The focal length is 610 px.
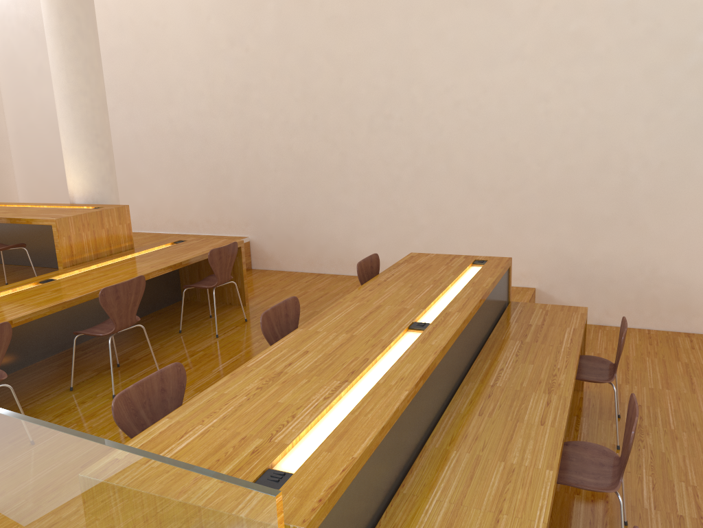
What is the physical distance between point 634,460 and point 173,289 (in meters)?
4.09

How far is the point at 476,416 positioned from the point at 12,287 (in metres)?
3.20

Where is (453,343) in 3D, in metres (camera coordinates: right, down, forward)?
(0.48, 0.38, 2.88)

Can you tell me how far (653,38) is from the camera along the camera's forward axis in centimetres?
493

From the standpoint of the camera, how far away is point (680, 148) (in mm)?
5023

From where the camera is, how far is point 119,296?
3736 millimetres

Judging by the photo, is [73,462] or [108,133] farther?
[108,133]

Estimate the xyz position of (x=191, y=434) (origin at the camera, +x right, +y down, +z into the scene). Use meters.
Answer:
(-0.54, 0.57, 2.04)

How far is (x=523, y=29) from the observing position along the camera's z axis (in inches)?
209

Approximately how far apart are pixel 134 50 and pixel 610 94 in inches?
202

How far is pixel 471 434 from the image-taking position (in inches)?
101

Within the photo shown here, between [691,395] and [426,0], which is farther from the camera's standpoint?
[426,0]

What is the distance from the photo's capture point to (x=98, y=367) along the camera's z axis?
426 centimetres

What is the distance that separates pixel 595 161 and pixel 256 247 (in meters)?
3.66

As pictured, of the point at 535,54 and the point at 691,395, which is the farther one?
the point at 535,54

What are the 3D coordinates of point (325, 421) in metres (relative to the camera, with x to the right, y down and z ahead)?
(-0.09, 0.55, 2.13)

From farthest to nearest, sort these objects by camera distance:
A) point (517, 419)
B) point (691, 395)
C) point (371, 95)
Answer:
point (371, 95) → point (691, 395) → point (517, 419)

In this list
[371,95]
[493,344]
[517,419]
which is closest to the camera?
[517,419]

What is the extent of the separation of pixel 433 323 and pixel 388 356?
432 millimetres

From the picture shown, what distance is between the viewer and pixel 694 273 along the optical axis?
519cm

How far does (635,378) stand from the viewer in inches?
175

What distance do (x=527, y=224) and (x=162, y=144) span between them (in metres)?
4.25

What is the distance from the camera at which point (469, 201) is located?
19.1 feet
